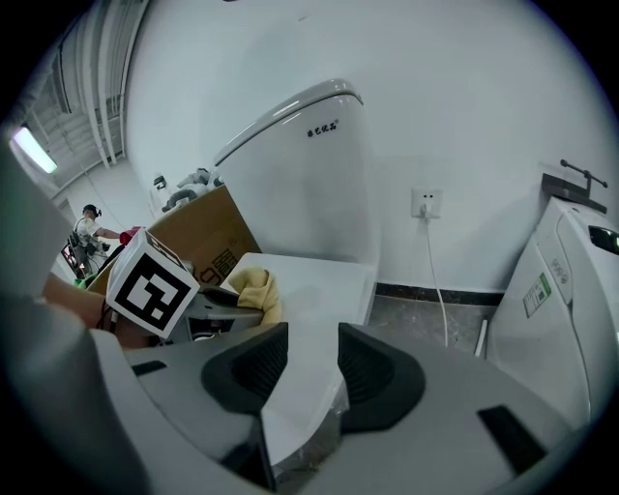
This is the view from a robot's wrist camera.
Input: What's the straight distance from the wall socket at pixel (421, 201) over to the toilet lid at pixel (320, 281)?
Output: 0.364m.
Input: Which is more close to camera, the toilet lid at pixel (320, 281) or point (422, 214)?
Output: The toilet lid at pixel (320, 281).
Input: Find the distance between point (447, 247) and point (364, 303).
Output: 0.396m.
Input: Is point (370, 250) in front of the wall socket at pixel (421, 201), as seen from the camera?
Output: Yes.
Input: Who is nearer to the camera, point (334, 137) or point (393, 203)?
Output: Point (334, 137).
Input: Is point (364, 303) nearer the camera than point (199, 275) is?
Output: Yes.
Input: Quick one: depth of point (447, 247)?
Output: 0.378m.
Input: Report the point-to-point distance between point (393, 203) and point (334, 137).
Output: 0.303m.
